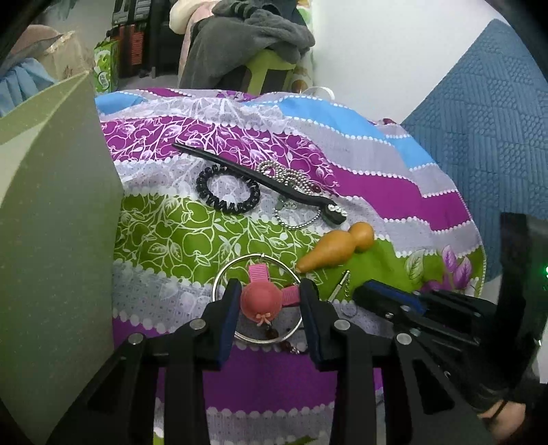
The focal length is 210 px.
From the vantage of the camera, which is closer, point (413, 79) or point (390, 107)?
point (413, 79)

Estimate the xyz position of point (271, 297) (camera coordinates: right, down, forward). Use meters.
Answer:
(0.001, 0.037, 0.111)

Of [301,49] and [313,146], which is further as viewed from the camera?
[301,49]

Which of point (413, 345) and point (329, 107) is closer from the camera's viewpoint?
point (413, 345)

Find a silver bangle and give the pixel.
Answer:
(219, 284)

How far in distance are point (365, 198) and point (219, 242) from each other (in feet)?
0.60

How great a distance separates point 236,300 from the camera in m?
0.10

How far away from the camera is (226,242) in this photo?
14.7cm

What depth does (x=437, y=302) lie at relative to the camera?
123 mm

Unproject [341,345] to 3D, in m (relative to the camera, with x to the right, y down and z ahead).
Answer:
(0.027, 0.044, 0.068)

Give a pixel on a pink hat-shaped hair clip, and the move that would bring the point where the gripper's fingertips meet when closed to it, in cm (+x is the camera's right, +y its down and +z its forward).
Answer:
(260, 301), offset (-0.5, 0.4, -2.1)

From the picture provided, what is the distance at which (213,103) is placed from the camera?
20.2 centimetres

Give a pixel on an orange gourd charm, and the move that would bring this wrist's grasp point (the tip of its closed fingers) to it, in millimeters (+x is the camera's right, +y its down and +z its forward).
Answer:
(339, 248), offset (56, -19, 33)

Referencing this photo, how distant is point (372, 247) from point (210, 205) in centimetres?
15.3

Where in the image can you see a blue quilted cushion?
[486, 130]

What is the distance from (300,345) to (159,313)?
9.8 centimetres

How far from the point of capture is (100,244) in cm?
9.8

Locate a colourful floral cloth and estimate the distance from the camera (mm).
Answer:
[377,192], 247 mm

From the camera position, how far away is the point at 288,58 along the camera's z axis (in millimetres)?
463

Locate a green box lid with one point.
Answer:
(55, 223)

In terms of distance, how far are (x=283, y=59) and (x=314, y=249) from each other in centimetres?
59.9

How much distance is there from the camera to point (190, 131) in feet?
0.62

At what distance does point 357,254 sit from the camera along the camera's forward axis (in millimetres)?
188
